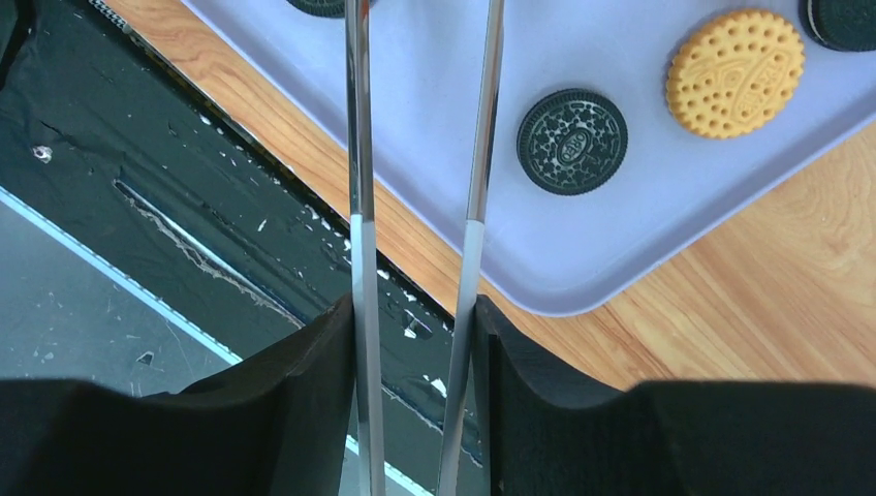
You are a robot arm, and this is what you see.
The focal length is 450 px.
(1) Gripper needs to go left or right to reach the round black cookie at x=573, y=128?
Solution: Right
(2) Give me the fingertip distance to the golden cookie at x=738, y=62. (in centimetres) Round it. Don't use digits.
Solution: Sixteen centimetres
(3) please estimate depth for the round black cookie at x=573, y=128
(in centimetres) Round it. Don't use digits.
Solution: Nineteen centimetres
